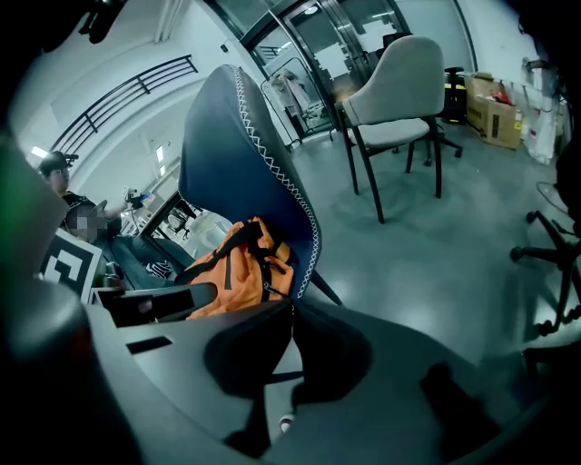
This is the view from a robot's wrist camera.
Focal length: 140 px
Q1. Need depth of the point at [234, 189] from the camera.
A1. 29.5 centimetres

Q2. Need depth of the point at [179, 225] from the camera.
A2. 365.3 centimetres

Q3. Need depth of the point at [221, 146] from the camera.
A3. 21.5 centimetres

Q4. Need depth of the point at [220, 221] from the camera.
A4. 108.1 centimetres

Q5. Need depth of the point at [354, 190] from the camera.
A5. 93.8 centimetres

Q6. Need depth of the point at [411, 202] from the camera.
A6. 67.2 centimetres

